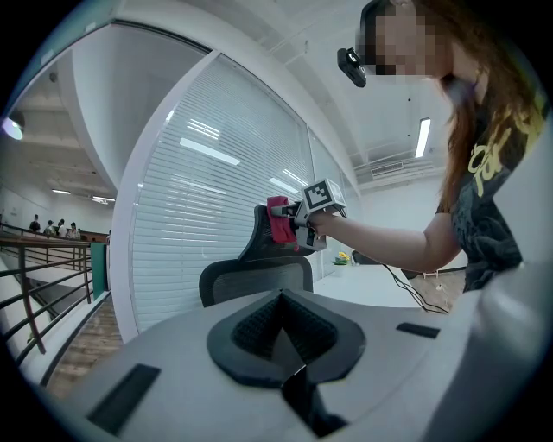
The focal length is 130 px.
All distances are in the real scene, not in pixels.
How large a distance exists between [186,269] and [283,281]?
1.237ft

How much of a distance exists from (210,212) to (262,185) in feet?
1.035

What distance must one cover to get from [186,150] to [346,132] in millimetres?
3094

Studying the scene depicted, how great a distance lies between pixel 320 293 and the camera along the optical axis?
0.632 metres

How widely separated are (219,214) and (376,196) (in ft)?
14.148

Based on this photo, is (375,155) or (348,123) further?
(375,155)

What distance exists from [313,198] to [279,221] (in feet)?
0.422

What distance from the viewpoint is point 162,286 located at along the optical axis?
0.276 meters

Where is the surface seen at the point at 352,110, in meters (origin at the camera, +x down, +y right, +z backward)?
(-2.055, 1.372, -1.747)

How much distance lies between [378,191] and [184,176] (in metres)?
4.487

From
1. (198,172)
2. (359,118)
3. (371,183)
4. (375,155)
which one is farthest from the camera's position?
(371,183)

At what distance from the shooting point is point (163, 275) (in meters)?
0.287

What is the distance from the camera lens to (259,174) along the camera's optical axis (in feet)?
2.153

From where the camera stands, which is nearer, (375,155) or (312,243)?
(312,243)

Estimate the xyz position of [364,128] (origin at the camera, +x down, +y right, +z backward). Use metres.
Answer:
(-1.962, 1.816, -2.068)

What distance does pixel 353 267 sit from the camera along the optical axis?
1.314 metres

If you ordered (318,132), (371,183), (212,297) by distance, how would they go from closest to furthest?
(212,297) → (318,132) → (371,183)

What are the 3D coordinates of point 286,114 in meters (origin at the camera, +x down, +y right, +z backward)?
(-1.027, 0.088, -1.032)

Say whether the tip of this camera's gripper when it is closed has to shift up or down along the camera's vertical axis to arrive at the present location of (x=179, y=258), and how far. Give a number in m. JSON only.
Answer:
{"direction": "down", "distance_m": 0.058}

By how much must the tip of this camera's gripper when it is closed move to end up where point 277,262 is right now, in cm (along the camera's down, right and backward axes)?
(11.7, -0.5, -41.3)

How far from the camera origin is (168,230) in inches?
12.64

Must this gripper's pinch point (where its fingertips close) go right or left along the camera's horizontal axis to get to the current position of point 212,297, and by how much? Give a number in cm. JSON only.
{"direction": "left", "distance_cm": 17.7}

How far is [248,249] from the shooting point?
12.15 inches

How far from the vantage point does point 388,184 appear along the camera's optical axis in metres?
3.040

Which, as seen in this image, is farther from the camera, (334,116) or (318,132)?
(334,116)

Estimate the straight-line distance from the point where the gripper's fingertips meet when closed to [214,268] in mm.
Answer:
288

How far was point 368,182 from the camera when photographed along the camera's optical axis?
325.2 cm
